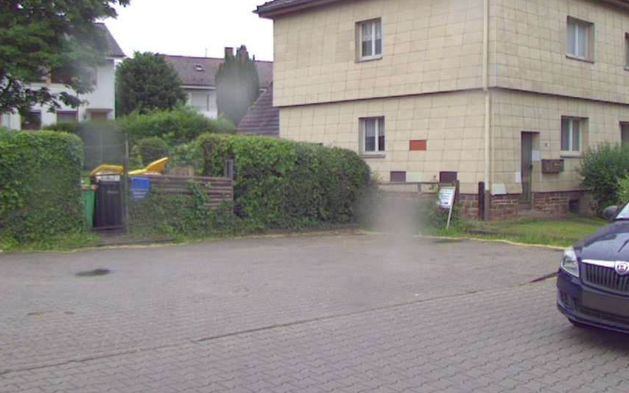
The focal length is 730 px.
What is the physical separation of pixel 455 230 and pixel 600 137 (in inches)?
297

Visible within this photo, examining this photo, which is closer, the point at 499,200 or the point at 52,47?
the point at 499,200

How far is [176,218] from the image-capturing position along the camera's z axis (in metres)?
14.7

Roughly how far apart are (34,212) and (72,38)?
15.5 m

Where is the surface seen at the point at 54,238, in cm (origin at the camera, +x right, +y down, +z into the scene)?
(-453, 71, 1268)

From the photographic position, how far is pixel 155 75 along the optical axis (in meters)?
51.9

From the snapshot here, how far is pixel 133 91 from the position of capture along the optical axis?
51.3 meters

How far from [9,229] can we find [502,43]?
1185cm

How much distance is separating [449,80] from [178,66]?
43590mm

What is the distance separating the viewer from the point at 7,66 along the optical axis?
2565cm

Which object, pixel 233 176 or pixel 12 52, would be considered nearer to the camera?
pixel 233 176

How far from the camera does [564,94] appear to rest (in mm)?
20301

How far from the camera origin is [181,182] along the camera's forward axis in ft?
48.5

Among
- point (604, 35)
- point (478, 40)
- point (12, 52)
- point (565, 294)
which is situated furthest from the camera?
point (12, 52)

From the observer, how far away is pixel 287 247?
1335 cm

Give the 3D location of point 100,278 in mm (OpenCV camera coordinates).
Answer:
(-2689, 993, 9142)

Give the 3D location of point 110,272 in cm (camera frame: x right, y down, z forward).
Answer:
(-272, 98, 973)

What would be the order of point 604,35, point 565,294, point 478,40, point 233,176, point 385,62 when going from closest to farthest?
point 565,294, point 233,176, point 478,40, point 385,62, point 604,35

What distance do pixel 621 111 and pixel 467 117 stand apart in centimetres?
710

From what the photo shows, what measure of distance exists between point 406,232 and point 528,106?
4.90 metres

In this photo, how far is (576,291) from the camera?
6298mm

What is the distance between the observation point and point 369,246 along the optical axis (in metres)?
13.8
